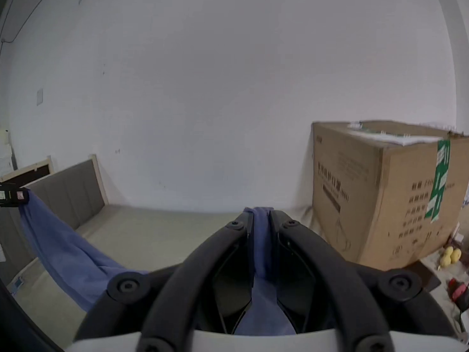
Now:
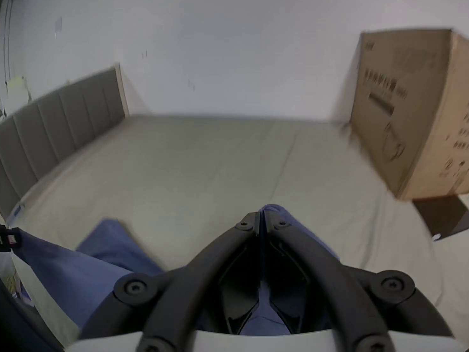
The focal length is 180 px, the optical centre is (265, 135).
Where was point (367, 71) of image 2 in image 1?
[319, 163]
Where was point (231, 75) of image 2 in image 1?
[197, 177]
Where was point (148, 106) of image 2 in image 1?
[126, 198]
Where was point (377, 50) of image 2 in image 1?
[325, 147]
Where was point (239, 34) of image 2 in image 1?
[200, 139]
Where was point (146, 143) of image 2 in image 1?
[127, 242]
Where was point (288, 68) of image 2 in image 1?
[247, 168]
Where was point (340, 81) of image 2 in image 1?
[297, 172]
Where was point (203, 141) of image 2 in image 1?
[177, 243]
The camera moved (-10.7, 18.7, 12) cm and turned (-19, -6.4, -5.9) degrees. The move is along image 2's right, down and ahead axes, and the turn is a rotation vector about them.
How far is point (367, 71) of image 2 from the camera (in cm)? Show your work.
In image 1: (319, 163)
Lens distortion: too large to triangulate
Depth by eye ≈ 72.5 cm
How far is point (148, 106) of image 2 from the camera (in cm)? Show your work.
In image 1: (126, 198)
Lens distortion: too large to triangulate
Depth by eye ≈ 107.3 cm
